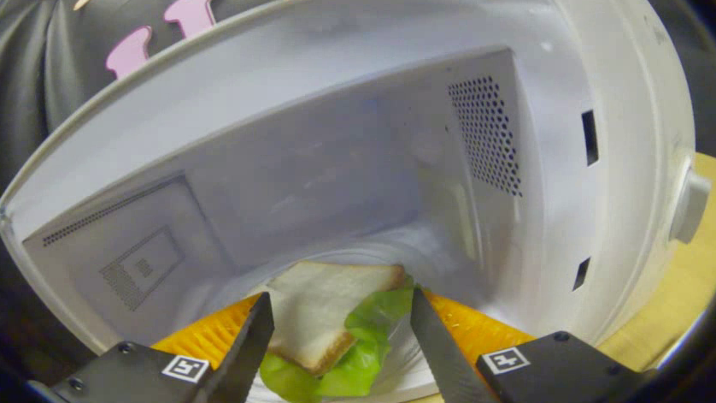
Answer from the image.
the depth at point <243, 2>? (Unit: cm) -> 32.1 cm
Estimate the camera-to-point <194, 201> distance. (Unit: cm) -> 32.3 cm
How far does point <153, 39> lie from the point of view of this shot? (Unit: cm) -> 32.5 cm
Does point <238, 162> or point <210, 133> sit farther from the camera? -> point <238, 162>
